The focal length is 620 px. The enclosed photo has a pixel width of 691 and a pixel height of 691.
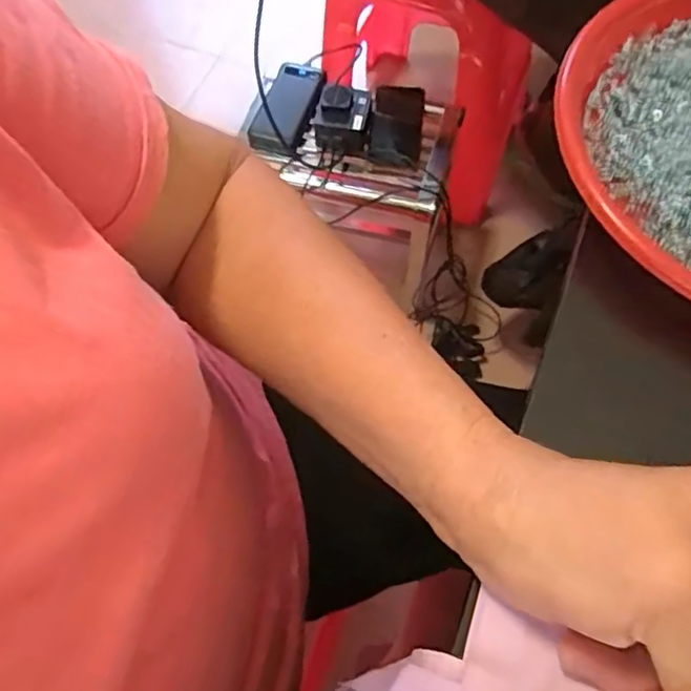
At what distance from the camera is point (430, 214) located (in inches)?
34.36

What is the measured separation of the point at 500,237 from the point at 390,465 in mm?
1021

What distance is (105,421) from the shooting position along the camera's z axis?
20.5cm

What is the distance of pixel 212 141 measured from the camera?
0.325 meters

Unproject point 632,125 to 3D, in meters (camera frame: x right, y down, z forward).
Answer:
(0.150, -0.115, 0.324)

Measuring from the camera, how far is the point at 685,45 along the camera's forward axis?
13.53 inches

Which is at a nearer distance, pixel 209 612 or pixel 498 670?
pixel 498 670

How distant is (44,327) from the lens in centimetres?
19.5

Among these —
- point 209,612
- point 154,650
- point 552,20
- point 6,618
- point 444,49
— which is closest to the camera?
point 6,618

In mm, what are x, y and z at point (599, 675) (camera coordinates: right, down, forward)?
(87, 113, 213)

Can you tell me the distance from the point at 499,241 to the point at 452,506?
1046 millimetres

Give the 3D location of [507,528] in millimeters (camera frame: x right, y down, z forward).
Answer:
(50, 57, 193)

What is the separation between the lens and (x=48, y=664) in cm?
19.3

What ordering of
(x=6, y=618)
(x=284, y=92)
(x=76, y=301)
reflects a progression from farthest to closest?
1. (x=284, y=92)
2. (x=76, y=301)
3. (x=6, y=618)

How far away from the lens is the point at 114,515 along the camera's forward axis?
21.5 cm

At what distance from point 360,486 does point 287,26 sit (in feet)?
5.798

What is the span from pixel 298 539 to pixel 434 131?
0.738 meters

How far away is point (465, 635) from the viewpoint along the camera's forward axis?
9.25 inches

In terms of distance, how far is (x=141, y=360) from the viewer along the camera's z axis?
216 mm

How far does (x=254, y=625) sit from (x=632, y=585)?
23.5 centimetres

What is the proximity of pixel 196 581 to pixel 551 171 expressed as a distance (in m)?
1.118

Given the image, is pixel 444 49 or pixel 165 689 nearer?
pixel 165 689

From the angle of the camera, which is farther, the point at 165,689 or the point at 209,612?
the point at 209,612
